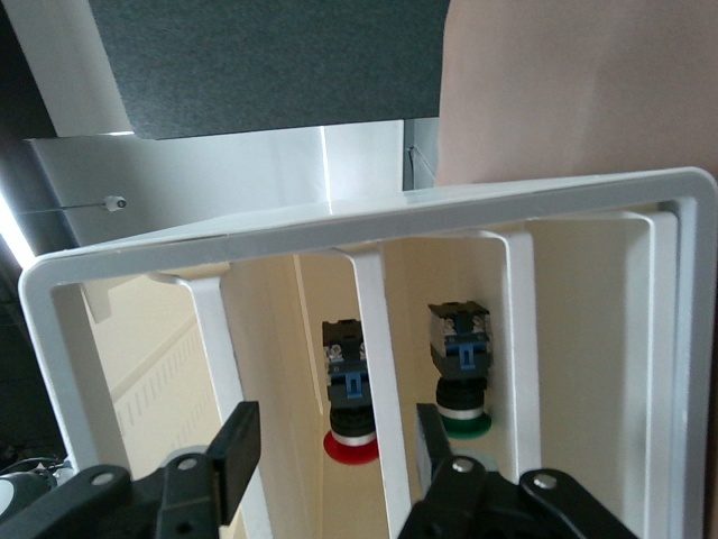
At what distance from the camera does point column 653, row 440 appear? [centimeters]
21.7cm.
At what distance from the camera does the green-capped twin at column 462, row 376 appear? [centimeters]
25.5cm.
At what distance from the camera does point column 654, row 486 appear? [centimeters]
22.3cm.
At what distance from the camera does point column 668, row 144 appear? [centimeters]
22.0cm.
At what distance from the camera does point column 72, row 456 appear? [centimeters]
18.4cm.
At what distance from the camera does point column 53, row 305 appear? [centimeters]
17.2cm.
